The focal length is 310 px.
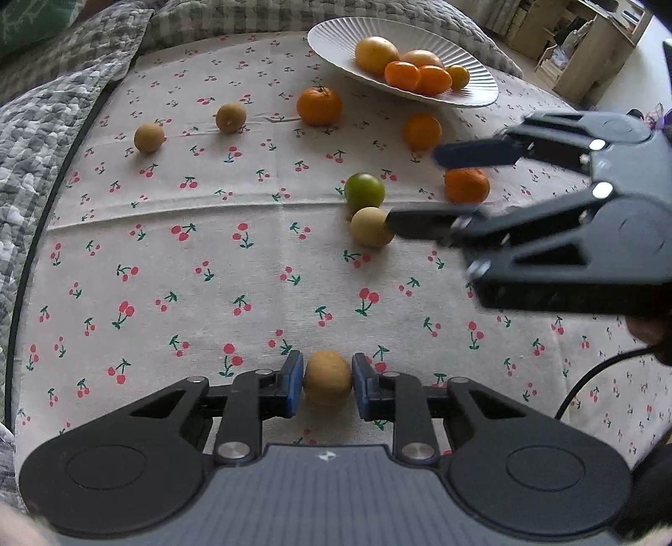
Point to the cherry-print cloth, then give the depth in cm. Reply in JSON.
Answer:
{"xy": [210, 261], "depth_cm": 18.7}

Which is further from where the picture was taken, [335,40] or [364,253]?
[335,40]

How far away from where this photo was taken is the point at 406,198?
22.6 centimetres

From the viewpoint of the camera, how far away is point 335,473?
54 mm

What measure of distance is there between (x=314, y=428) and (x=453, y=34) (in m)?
0.542

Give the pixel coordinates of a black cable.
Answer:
[583, 379]

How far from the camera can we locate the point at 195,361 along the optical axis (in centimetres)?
16.2

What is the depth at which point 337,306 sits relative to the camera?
0.610ft

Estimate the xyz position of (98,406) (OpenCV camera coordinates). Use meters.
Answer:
(-0.136, 0.071, 0.141)

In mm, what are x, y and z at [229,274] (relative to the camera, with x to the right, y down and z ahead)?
(-59, -8, 185)

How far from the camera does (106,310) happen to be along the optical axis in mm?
165

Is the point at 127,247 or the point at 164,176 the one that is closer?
the point at 127,247

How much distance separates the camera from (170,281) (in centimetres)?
17.9

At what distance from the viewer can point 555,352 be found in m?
0.192

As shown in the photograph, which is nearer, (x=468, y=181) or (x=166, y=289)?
(x=166, y=289)

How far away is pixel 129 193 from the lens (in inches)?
7.87

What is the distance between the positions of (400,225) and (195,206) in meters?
0.139

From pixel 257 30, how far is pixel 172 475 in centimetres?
46.9

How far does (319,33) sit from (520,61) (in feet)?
7.032

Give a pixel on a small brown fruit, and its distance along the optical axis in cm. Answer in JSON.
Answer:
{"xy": [328, 377], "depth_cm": 13.7}
